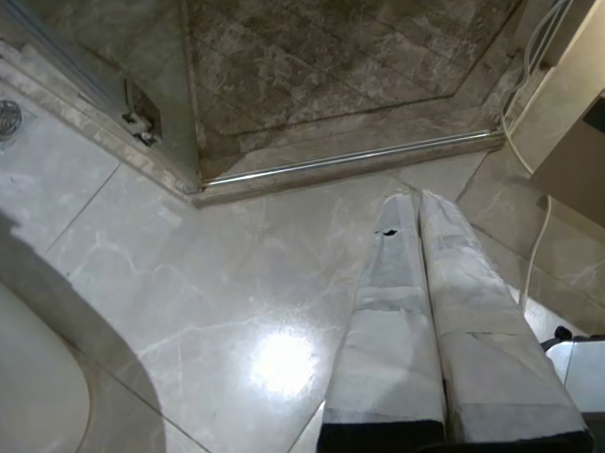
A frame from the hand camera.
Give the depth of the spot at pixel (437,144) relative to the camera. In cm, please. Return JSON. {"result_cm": 91.4}
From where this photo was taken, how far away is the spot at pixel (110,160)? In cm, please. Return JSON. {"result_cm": 104.5}
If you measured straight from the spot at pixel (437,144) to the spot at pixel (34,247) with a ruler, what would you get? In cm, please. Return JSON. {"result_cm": 78.9}
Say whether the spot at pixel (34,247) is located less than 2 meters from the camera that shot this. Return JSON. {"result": true}
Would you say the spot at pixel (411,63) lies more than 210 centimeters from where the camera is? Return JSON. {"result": false}
